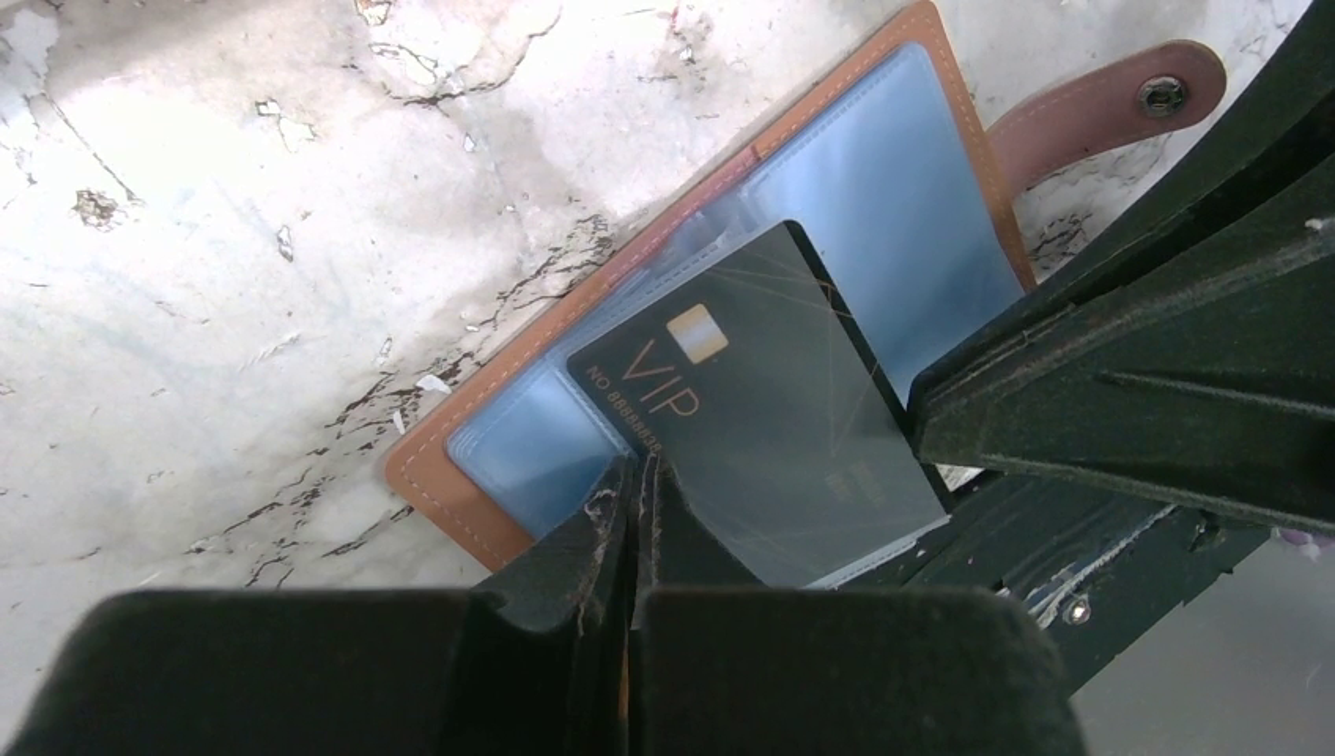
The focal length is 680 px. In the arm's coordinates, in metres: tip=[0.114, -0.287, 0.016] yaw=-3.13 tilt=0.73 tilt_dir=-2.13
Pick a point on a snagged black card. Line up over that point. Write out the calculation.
Snagged black card: at (734, 378)
Spot straight below the gripper: (626, 460)
Error right in the image ≈ 0.019 m
Error up in the image ≈ 0.021 m
Image right, in the arm's axes = (cos(yaw), sin(yaw)) = (cos(-3.13), sin(-3.13)) = (-1.000, -0.012)
Image up, in the arm's axes = (-sin(yaw), cos(yaw)) = (0.012, -1.000)
Move = error right * image right + error up * image up = 0.019 * (-1.000, -0.012) + 0.021 * (0.012, -1.000) = (-0.019, -0.021) m
Target = tip + move = (0.114, -0.287) + (-0.019, -0.021) = (0.095, -0.308) m
Distance to move = sqrt((-0.019)^2 + (-0.021)^2) = 0.028 m
Lined up already (within 0.02 m)? 0.028 >= 0.02, so no
